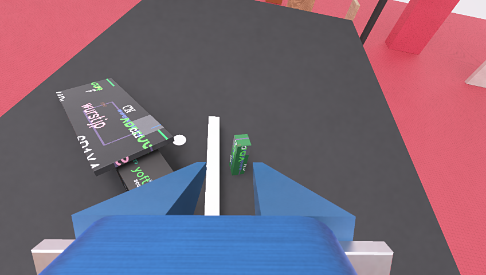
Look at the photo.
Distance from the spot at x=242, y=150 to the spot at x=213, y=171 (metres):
0.042
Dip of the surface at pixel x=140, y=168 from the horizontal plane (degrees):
0
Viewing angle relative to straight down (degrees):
42
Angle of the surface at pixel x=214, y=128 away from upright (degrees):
90
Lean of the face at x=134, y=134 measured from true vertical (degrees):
74
